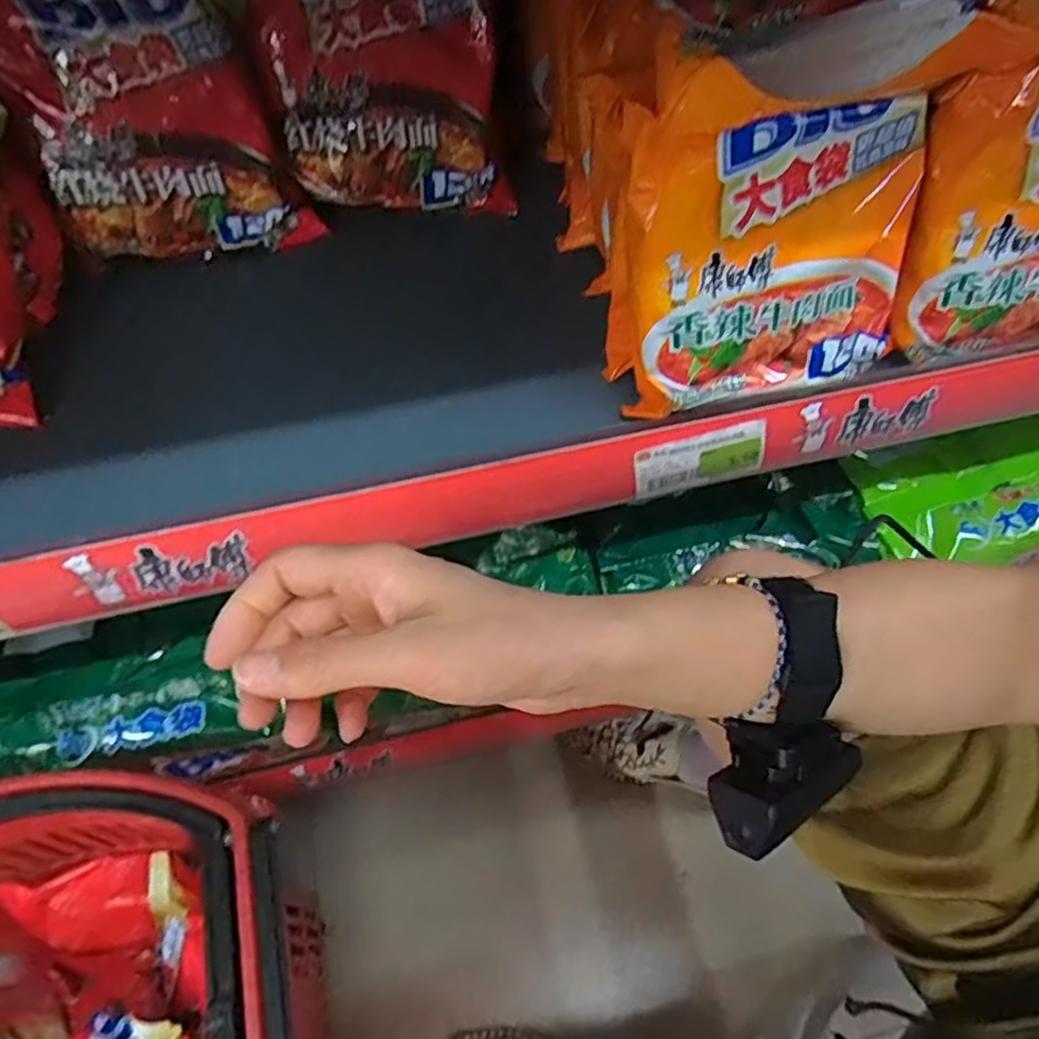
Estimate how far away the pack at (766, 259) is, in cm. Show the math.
Edge pixels: (712, 57), (712, 403)
Actual size ≈ 18.1 cm
Apparent size = 403 - 57 = 346 px
Focal length ≈ 710 px
Depth = focal length · actual size / apparent size = 710 · 18.1 / 346 = 37.1 cm
